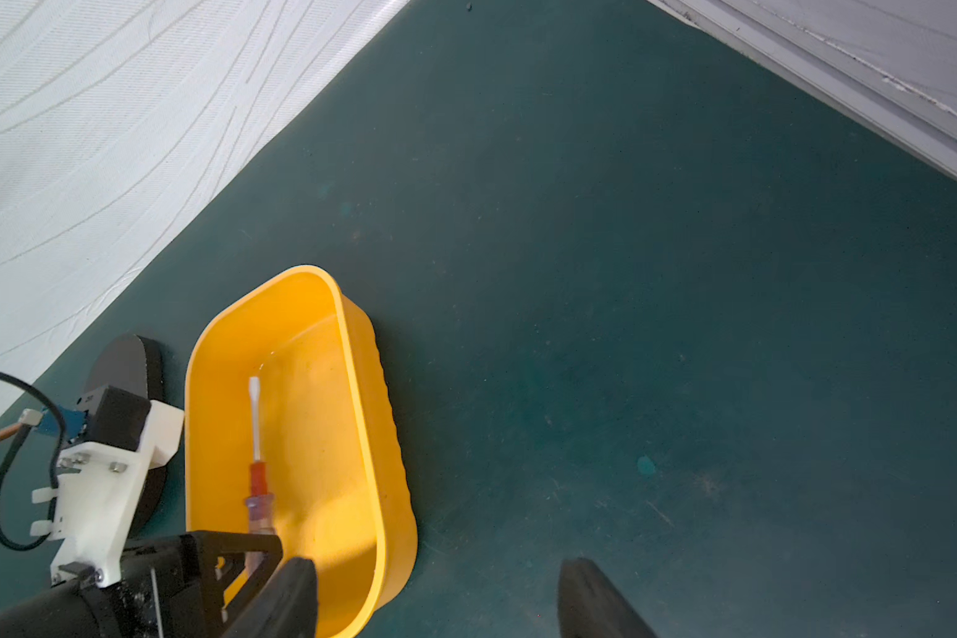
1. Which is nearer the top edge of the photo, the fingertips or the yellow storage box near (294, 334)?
The yellow storage box near (294, 334).
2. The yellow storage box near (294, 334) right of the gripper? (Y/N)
N.
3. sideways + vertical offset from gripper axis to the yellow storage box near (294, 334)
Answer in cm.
12.2 centimeters to the left, 7.7 centimeters down.
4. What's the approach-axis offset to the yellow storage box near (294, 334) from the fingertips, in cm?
30.0 centimeters.
